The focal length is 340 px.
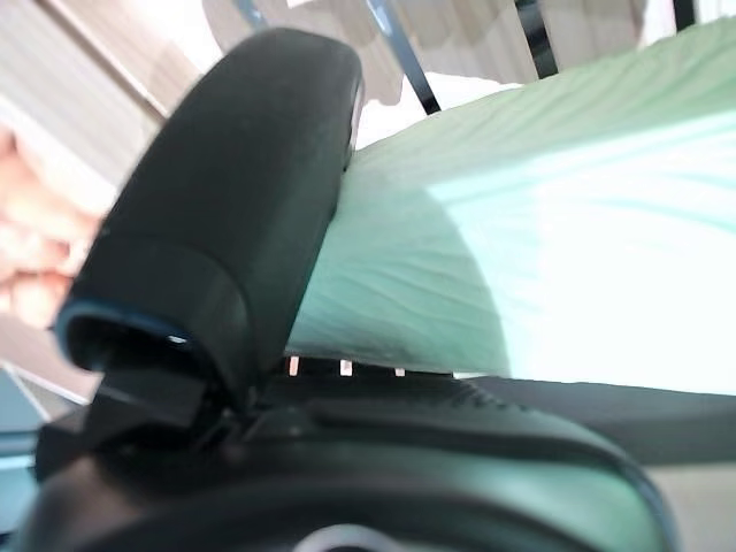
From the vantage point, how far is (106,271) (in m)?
0.050

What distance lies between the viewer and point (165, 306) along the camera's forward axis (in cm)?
4.9

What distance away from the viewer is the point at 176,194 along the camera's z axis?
0.182ft

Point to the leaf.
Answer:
[518,231]

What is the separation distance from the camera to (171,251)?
5.2 cm
